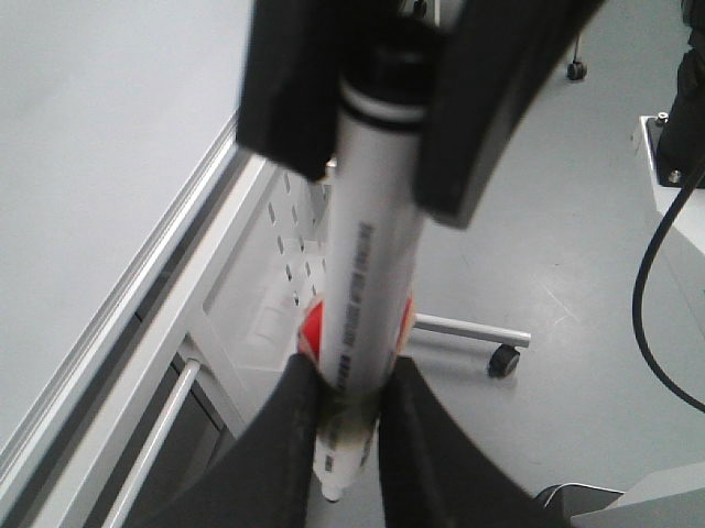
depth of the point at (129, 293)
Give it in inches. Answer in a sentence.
The distance from the camera to the point at (129, 293) is 11.2in.
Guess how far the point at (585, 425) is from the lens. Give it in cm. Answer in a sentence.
The depth of the point at (585, 425) is 104.7cm.
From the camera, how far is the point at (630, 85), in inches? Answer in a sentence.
Seen from the camera, the point at (630, 85) lies at a depth of 70.7in.
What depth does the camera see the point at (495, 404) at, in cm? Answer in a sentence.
The z-distance from the camera to the point at (495, 404) is 109.7cm.
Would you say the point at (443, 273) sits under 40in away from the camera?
no
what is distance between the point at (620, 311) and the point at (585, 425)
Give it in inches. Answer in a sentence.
The point at (620, 311) and the point at (585, 425) are 11.6in apart.
